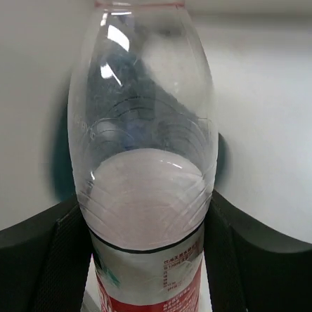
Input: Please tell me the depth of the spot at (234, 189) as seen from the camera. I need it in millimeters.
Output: About 504 mm.
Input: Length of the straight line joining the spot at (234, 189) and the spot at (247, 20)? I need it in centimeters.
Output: About 32.7 cm.
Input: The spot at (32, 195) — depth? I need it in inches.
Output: About 29.0 in.
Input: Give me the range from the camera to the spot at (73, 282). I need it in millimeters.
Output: About 103 mm.
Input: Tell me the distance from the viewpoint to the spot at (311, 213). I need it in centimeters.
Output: About 40.9 cm.
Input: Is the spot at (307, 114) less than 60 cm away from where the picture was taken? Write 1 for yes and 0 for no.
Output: 1
